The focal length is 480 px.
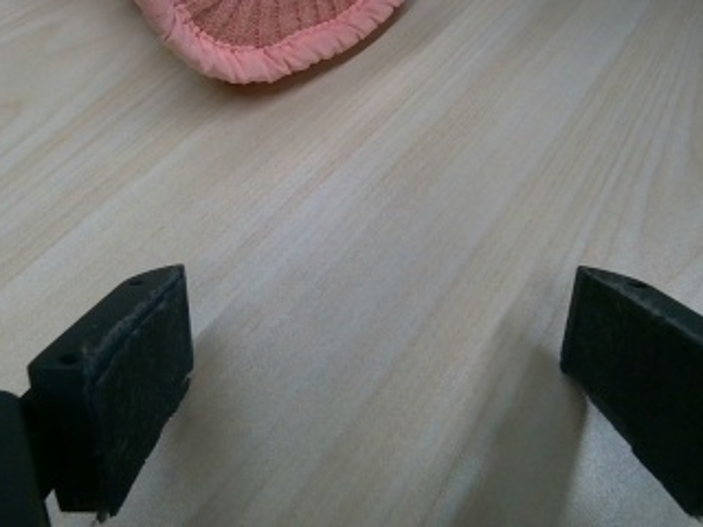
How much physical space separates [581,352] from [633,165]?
0.074 metres

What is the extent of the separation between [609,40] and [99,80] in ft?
0.530

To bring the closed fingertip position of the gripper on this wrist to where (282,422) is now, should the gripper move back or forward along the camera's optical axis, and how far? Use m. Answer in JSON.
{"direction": "back", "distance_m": 0.017}

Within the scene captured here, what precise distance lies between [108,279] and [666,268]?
0.133m

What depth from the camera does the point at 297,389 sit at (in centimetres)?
9.9

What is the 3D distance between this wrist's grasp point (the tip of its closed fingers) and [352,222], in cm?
1.9

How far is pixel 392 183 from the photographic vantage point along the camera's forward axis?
0.125 metres

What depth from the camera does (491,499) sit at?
90 millimetres

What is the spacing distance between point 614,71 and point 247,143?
0.115 m

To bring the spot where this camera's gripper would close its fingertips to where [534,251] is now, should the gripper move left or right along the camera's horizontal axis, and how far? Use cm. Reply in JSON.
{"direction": "right", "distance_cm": 3.8}

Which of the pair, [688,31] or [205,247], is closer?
[205,247]

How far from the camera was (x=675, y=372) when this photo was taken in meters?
0.062

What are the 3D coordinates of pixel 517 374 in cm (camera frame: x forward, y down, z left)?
(10.2, 2.4, -3.5)

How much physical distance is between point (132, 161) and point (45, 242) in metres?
0.030

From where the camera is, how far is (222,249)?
114 mm

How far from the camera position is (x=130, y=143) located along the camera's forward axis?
0.422 ft

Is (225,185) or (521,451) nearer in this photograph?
(521,451)

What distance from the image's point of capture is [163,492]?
0.088 meters

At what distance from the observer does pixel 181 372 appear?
3.32 inches

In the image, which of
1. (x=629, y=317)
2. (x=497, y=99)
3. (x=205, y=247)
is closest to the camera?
(x=629, y=317)

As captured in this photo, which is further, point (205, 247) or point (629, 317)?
point (205, 247)

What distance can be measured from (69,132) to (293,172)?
0.065 meters

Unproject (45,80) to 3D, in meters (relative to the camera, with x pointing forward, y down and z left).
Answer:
(0.139, -0.056, 0.093)

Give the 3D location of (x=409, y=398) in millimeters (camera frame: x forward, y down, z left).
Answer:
(99, 28, -12)

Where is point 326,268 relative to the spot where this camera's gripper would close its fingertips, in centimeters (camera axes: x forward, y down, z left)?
(0.0, -0.5, 1.3)

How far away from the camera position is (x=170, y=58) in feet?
0.478

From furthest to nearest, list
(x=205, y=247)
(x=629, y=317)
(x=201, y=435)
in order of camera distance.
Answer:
(x=205, y=247)
(x=201, y=435)
(x=629, y=317)
